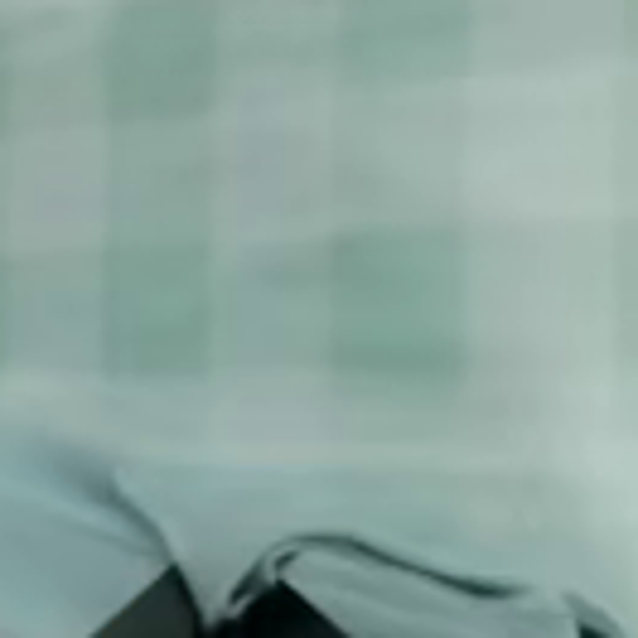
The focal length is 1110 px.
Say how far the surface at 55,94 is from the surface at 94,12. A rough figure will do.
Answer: 3 cm
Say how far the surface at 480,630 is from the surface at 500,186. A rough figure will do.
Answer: 12 cm
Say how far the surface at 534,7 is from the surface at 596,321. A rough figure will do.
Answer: 9 cm
